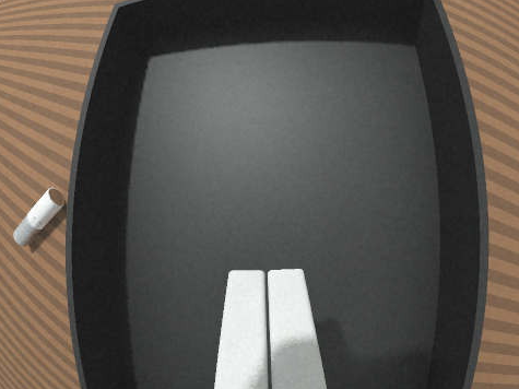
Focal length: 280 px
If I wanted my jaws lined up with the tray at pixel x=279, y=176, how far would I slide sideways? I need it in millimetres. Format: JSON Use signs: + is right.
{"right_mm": 9}
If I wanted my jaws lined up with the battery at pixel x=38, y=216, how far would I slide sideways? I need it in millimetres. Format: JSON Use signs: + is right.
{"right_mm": -181}
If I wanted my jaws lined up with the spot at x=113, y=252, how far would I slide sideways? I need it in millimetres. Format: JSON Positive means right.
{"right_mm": -104}
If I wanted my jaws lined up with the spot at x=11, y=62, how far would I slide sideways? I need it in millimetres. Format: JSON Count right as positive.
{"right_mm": -335}
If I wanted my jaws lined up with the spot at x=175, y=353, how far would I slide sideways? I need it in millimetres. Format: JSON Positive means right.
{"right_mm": -62}
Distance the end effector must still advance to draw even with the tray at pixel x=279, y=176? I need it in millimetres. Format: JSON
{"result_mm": 85}
